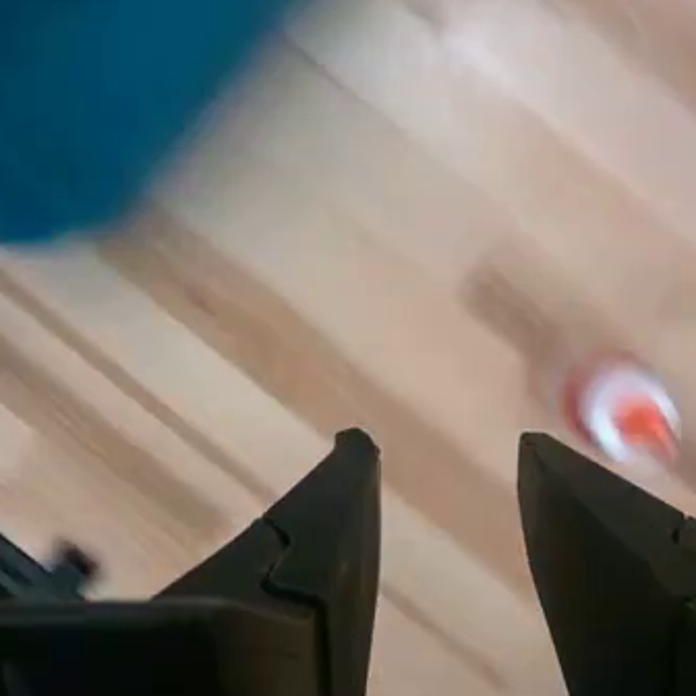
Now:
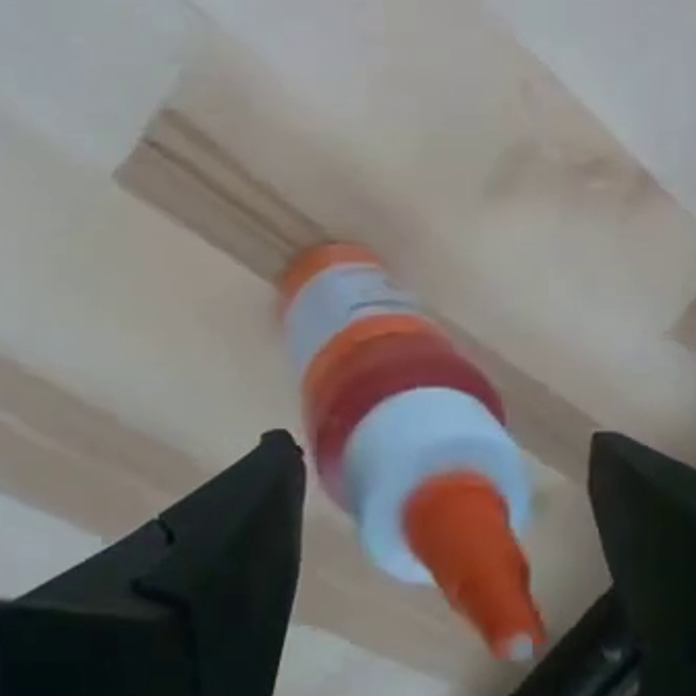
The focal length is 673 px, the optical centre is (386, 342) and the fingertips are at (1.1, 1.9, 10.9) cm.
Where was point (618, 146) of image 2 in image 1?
out of view
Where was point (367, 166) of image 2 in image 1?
[597, 301]
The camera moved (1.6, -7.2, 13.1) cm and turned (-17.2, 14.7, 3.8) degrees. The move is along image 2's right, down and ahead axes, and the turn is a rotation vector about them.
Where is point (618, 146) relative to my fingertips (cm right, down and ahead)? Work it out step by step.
Same point in image 1: out of view, so can't triangulate
Estimated depth ≈ 18.5 cm
Right of the camera = (x − centre x) × depth / focal length = (618 − 386) × 18.5 / 673 = 6.4 cm
Down from the camera = (y − centre y) × depth / focal length = (146 − 342) × 18.5 / 673 = -5.4 cm
From the fingertips = (right, down, depth) − fingertips = (6.4, -5.4, 18.5) − (1.1, 1.9, 10.9) = (5.3, -7.3, 7.6) cm
Would the fingertips close on that exact spot? no
